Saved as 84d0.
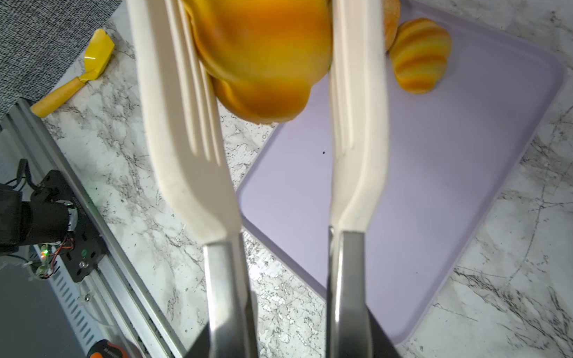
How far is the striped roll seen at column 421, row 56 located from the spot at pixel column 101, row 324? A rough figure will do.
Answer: 58 centimetres
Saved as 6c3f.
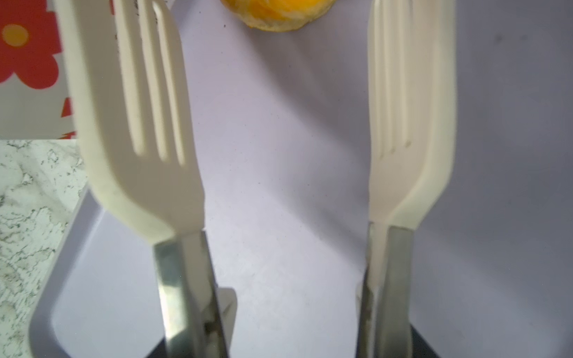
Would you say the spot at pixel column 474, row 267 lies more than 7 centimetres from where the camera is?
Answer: Yes
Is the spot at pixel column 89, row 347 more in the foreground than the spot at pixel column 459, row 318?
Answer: No
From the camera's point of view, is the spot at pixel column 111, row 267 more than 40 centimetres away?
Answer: No
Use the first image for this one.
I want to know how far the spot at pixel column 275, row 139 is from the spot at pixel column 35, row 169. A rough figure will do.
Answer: 50 centimetres
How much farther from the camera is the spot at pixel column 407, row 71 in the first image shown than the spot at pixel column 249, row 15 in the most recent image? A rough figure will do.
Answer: 18 centimetres
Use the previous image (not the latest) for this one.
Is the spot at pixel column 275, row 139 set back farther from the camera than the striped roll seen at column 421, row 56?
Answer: Yes
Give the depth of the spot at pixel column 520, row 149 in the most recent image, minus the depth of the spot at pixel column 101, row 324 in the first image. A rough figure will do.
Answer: -28 centimetres
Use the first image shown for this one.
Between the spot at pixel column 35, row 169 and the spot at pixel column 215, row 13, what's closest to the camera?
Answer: The spot at pixel column 215, row 13
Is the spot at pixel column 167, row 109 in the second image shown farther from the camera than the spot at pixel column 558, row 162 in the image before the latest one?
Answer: No
